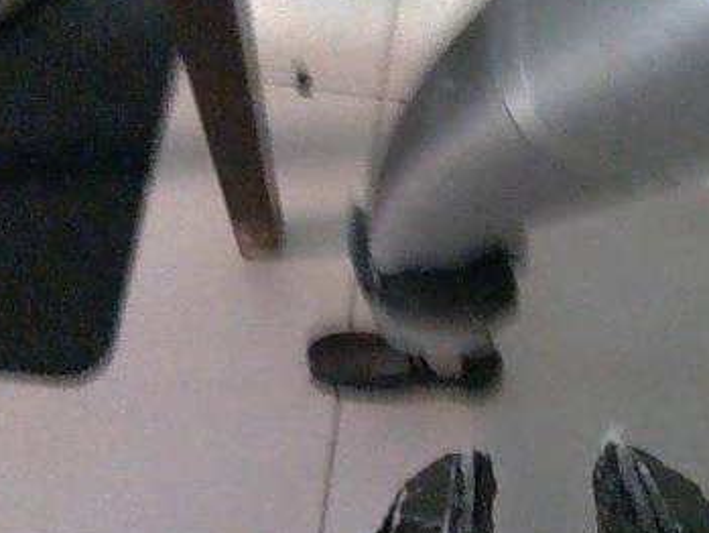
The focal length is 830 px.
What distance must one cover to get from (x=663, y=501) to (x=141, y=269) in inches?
30.81

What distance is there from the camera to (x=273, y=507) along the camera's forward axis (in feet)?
2.441

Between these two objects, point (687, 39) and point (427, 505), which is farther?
point (687, 39)

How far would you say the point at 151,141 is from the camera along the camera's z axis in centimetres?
87.2

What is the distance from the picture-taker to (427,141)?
1.165 feet

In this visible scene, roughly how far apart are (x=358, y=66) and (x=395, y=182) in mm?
553

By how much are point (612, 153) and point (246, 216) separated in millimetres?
500

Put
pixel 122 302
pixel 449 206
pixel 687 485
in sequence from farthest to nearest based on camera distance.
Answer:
pixel 122 302 > pixel 449 206 > pixel 687 485

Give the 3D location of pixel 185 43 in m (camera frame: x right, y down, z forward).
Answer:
(-0.105, -0.139, 0.542)

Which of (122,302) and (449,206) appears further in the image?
(122,302)

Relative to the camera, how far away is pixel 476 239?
401mm

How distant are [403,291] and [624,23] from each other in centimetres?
21.4

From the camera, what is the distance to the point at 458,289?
0.448 m

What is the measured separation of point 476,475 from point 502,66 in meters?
0.237

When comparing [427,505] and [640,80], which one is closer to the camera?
[427,505]

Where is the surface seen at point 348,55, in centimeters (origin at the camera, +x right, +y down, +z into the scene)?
(-0.5, -22.7, 91.9)

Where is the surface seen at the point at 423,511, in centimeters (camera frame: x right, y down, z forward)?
(0.8, 2.8, 9.1)

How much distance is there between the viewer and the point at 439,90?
1.146 feet

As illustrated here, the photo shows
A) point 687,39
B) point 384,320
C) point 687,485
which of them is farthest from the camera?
point 384,320

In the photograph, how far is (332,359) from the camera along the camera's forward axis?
2.472 ft

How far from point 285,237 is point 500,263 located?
1.385 ft

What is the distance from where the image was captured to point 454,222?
388 mm

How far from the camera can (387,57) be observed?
0.918m
